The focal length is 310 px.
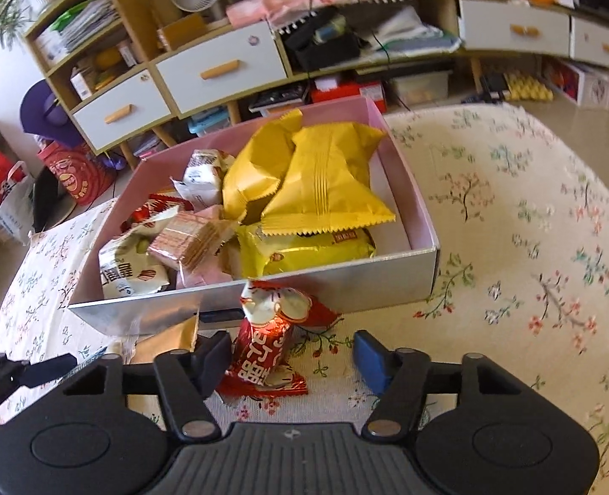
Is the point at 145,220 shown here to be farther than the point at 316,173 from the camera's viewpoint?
Yes

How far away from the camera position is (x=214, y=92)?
0.859 meters

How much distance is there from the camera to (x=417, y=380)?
73mm

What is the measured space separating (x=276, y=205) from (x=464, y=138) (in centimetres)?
20.8

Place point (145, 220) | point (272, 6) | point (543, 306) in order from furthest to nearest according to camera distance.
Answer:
point (272, 6)
point (145, 220)
point (543, 306)

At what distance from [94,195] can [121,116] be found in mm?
470

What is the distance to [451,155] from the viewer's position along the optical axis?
0.251m

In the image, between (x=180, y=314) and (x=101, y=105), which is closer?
(x=180, y=314)

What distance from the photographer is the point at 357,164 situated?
0.180 metres

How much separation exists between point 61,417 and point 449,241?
0.215 metres

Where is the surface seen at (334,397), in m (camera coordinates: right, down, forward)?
(0.016, 0.078, 0.150)

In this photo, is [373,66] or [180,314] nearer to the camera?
[180,314]

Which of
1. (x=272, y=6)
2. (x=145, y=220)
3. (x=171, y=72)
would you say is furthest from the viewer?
(x=171, y=72)

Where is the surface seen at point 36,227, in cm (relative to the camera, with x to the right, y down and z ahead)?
(-125.7, -11.6, 107.9)

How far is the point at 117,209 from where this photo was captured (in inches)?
10.15

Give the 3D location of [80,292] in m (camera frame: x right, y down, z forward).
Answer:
(-0.172, 0.033, 0.195)

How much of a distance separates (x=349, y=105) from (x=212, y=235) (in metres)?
0.185

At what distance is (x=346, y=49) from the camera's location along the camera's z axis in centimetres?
76.7

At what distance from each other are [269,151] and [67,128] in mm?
1184

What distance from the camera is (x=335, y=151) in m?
0.178

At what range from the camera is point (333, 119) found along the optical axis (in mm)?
286

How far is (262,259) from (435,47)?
89.8cm

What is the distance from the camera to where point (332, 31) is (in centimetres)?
70.9
